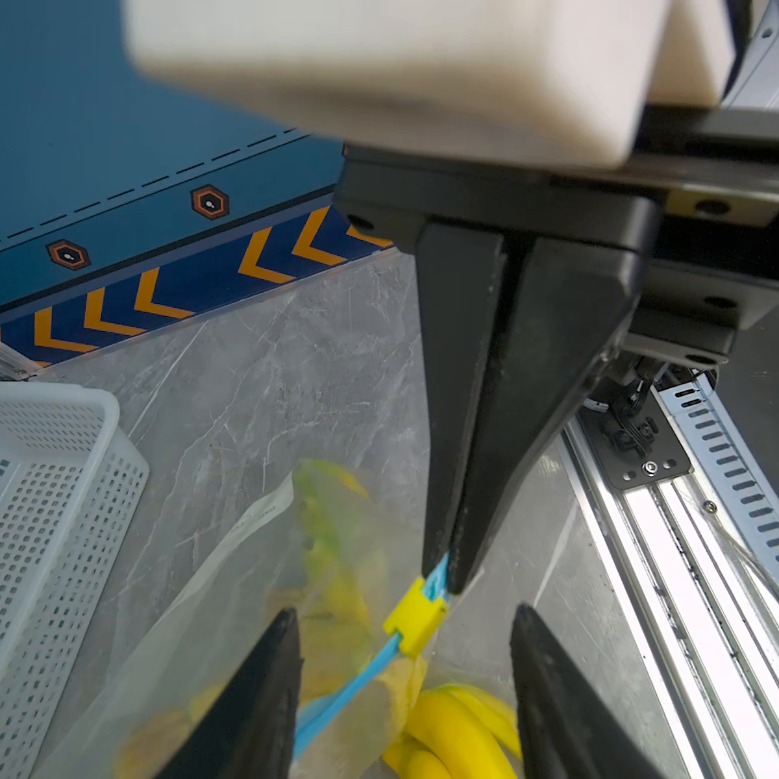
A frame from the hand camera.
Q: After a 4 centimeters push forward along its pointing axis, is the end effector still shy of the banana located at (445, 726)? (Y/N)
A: Y
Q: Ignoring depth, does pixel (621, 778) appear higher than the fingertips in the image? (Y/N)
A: N
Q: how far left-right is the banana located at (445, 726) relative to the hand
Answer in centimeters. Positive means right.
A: 2
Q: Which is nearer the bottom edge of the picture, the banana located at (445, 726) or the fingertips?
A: the banana located at (445, 726)
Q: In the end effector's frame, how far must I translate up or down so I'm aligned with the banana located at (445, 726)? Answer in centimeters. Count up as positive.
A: -22
